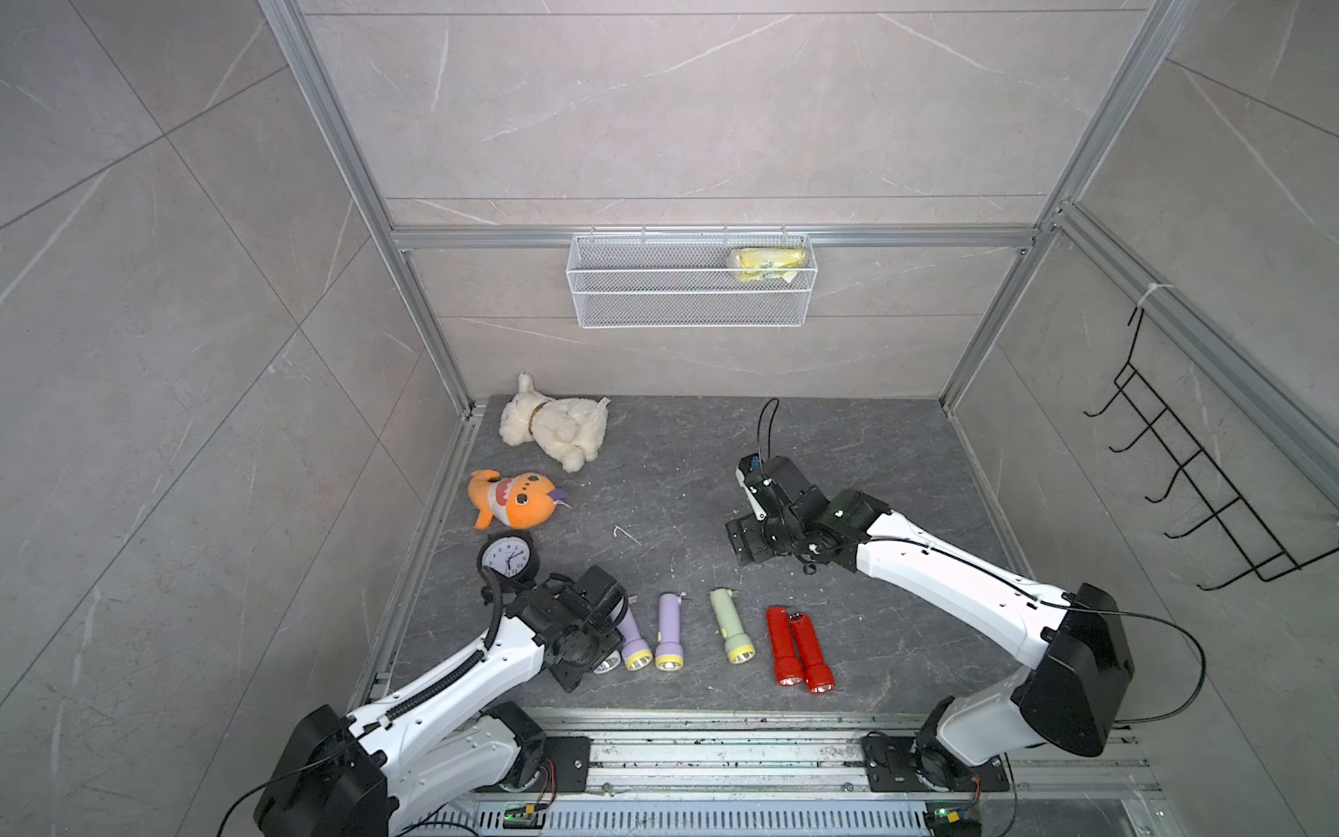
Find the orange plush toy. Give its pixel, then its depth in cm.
(526, 500), 95.2 cm
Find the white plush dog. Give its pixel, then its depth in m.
(570, 432), 1.035 m
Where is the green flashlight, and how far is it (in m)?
(740, 650), 0.828 m
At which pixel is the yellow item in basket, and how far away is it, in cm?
(783, 264), 86.4 cm
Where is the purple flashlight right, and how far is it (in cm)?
(670, 653), 82.1 cm
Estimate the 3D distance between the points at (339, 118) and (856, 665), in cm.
119.6
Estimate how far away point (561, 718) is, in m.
0.817
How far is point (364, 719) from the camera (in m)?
0.437
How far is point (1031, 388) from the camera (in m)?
1.010
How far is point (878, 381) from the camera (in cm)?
121.8
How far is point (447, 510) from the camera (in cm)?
105.6
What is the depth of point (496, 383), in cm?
120.3
